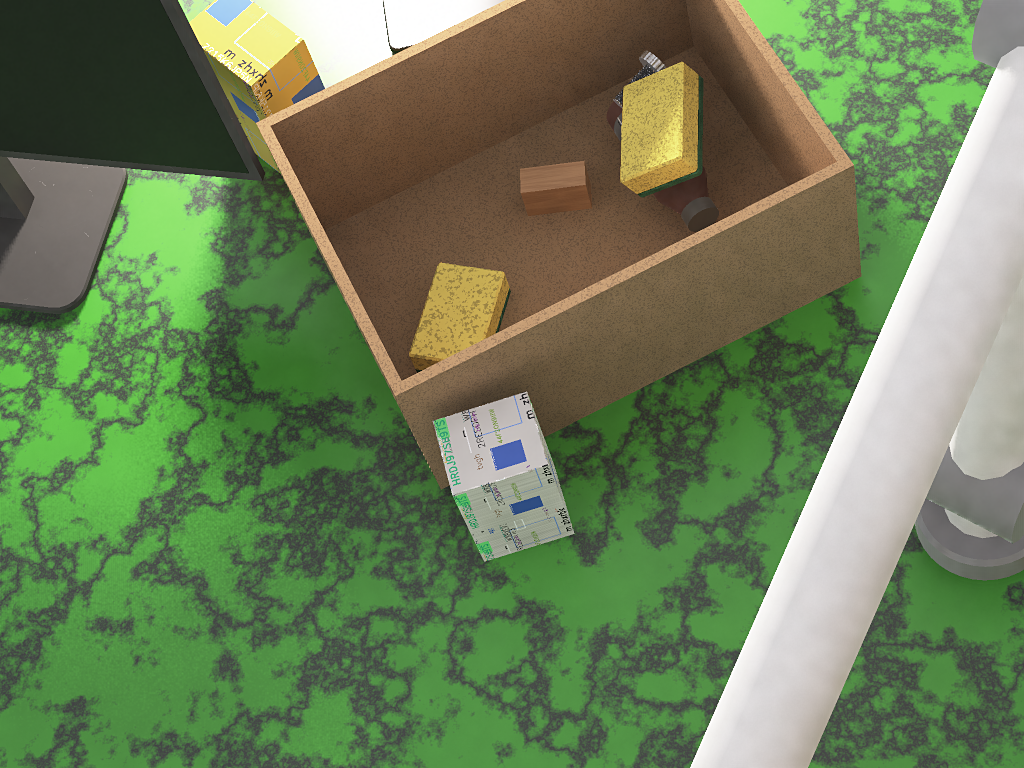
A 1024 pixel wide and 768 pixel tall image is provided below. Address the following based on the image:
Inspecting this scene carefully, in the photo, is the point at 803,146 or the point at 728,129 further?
the point at 728,129

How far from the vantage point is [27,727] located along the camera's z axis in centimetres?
172.8

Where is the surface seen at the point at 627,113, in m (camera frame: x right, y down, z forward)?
(0.099, -0.233, 1.809)

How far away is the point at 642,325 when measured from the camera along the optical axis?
66.67 inches

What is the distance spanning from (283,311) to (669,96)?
0.393 m

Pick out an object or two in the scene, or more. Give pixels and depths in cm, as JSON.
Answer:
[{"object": "sponge", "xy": [662, 130], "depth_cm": 177.1}]

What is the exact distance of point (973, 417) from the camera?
58.88 inches

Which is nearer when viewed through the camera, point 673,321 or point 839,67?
point 673,321

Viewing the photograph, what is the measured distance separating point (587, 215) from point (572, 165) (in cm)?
4.8

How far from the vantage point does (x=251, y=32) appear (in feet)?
5.981

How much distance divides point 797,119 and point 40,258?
28.13 inches

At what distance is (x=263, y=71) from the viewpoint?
70.88 inches

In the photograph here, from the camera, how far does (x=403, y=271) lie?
1.869m

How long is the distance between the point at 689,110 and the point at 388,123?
262mm

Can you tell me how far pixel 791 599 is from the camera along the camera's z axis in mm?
1202

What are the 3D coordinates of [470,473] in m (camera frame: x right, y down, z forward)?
(-0.032, 0.069, 1.617)

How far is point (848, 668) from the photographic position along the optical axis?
1210 mm

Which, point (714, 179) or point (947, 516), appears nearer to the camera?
point (947, 516)
